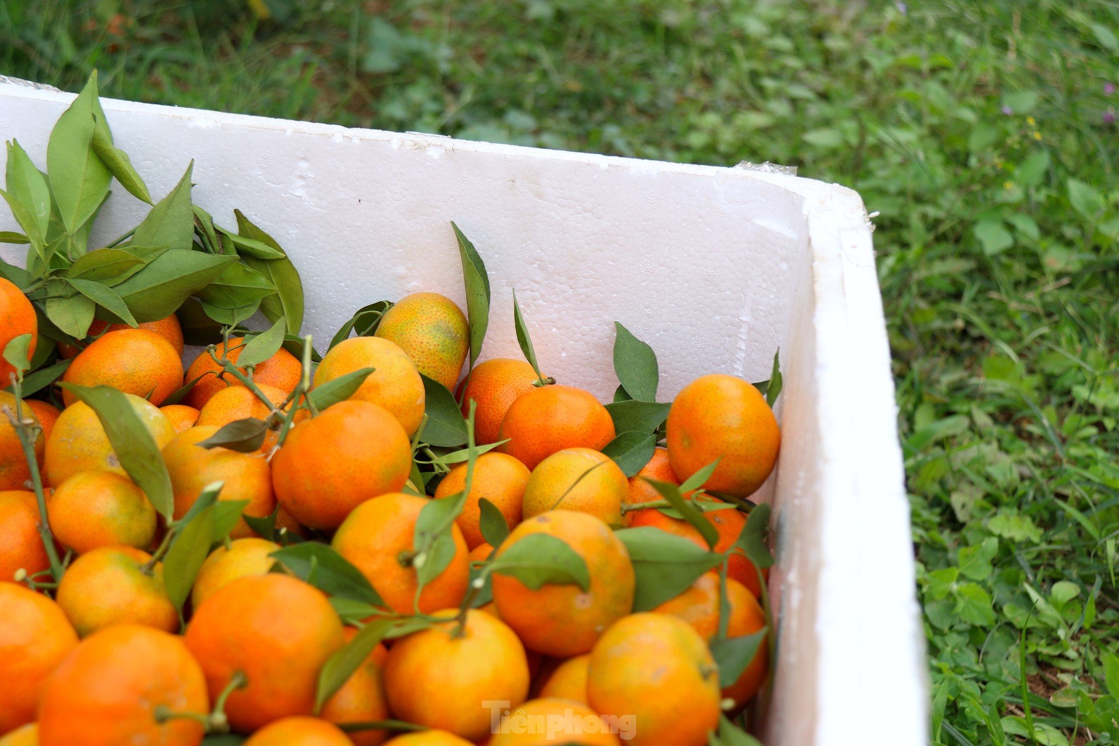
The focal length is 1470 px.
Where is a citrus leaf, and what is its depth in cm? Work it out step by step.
Position in the image: (76, 161)
Endpoints: (74, 233), (94, 71)
Apparent size = √((94 − 74)² + (233 − 71)²) = 163 px
Physical size ≈ 7.7 cm
Depth = focal length × physical size ÷ apparent size = 1470 × 7.7 ÷ 163 = 69.4 cm
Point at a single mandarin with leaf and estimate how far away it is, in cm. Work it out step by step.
Position in the image: (264, 646)
Endpoints: (241, 732), (284, 575)
Apparent size = √((284 − 241)² + (732 − 575)²) = 163 px
Physical size ≈ 5.5 cm
Depth = focal length × physical size ÷ apparent size = 1470 × 5.5 ÷ 163 = 49.6 cm
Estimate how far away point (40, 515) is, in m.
0.58
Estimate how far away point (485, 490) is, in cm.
62.6
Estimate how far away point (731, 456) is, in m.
0.60
